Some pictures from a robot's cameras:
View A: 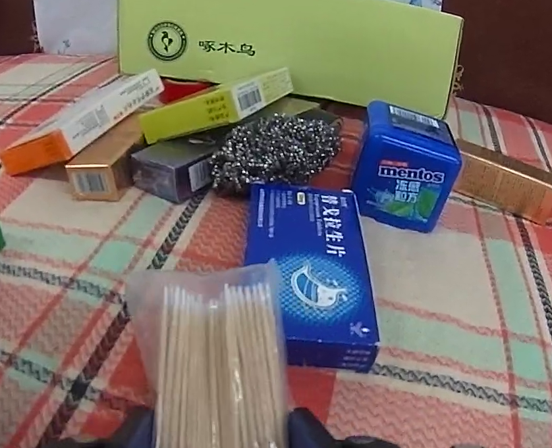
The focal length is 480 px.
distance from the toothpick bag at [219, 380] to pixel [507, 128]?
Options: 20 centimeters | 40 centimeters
40 centimeters

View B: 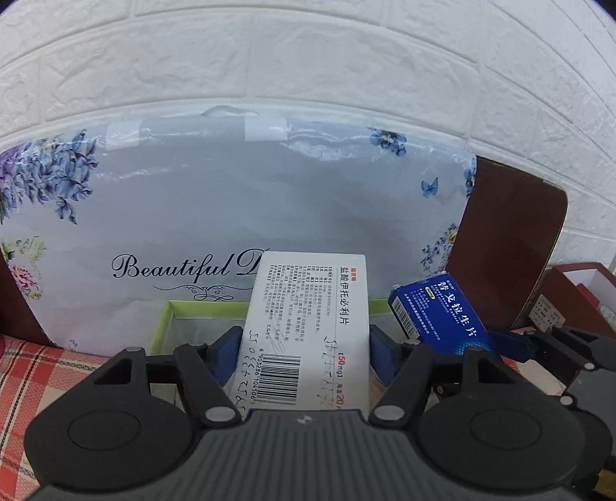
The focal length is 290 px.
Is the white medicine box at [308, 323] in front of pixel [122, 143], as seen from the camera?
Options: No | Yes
Yes

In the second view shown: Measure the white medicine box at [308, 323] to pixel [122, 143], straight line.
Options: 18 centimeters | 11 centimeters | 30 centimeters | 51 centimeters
18 centimeters

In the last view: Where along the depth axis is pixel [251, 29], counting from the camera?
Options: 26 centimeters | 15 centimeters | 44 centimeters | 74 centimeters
15 centimeters

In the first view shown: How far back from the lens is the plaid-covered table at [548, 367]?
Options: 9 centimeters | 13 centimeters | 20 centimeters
20 centimeters

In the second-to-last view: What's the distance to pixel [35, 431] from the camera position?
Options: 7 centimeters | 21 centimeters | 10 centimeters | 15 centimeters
15 centimeters

